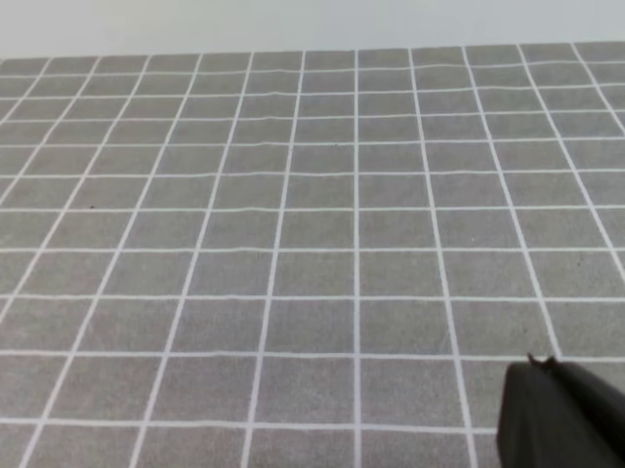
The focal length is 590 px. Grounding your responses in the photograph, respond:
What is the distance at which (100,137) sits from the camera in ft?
1.52

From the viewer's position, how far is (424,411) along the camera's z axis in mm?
274

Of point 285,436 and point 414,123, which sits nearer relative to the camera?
point 285,436

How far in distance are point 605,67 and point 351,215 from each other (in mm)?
285

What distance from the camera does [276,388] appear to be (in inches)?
11.30

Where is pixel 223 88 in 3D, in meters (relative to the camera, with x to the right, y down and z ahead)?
(-0.067, -0.140, 0.511)

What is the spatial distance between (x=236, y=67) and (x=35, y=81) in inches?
7.08

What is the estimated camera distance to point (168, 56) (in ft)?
1.83

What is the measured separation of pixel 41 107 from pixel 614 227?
0.45 meters

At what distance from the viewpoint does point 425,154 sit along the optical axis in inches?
16.96

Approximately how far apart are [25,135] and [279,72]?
8.49 inches

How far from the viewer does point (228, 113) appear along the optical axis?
48.1 cm

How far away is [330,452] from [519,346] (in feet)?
0.38

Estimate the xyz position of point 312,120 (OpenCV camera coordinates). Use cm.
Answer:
(0.9, -10.4, 46.9)

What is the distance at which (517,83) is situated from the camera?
492mm

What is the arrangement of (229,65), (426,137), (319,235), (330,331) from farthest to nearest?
(229,65)
(426,137)
(319,235)
(330,331)

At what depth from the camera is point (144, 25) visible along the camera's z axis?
545 millimetres

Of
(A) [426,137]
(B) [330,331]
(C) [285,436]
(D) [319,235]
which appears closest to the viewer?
(C) [285,436]

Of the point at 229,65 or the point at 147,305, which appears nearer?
the point at 147,305

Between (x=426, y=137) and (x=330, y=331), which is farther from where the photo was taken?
(x=426, y=137)

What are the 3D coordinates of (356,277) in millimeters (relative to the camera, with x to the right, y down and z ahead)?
(32, 15, 346)

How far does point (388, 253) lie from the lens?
0.36 metres

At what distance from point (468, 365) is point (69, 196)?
0.936 feet
